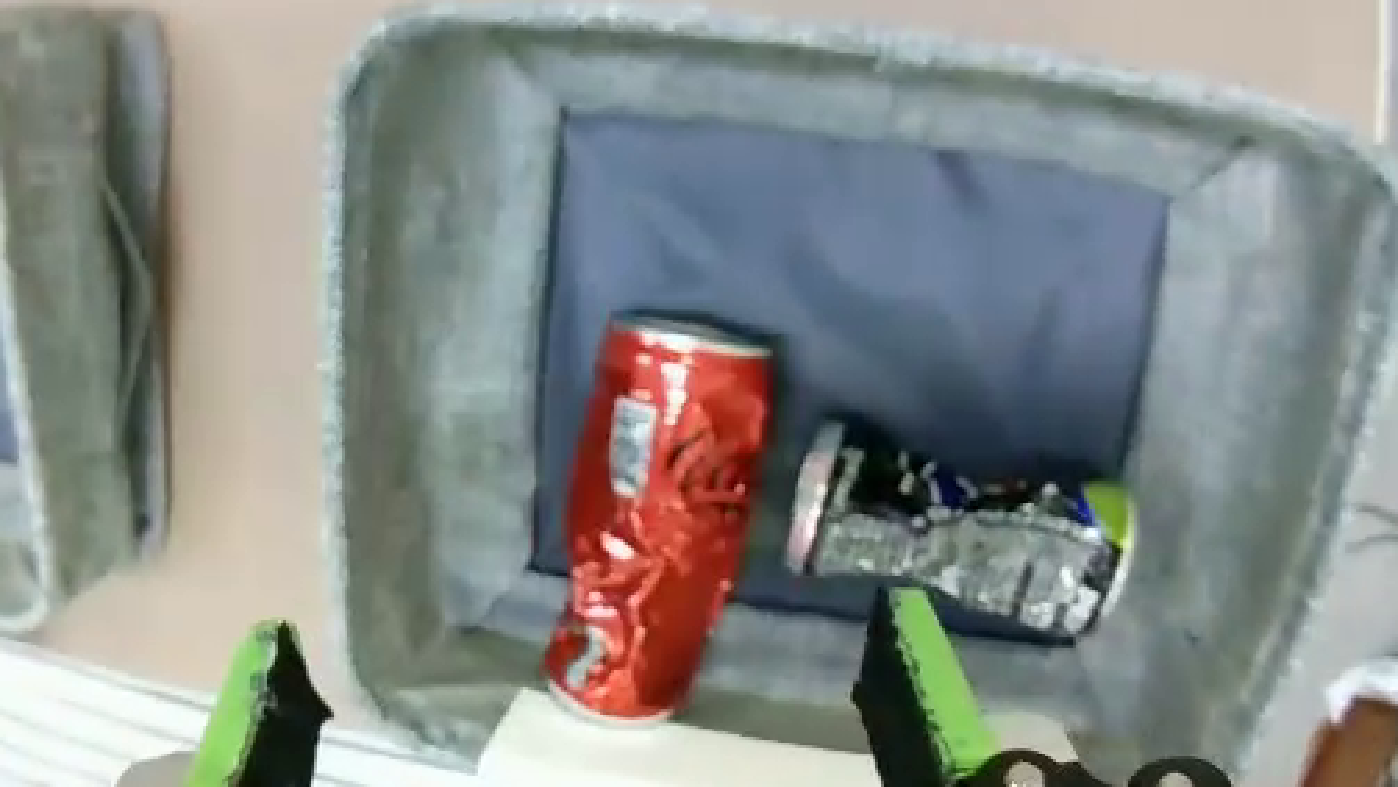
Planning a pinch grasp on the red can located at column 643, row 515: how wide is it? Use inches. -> 2.3 in
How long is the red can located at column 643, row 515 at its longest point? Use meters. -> 0.124 m
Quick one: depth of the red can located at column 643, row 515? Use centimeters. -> 30.2 cm
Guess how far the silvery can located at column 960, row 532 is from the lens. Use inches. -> 11.1 in
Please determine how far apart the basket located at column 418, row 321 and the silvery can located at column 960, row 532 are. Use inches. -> 7.0 in
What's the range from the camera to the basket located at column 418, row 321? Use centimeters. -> 31.5 cm
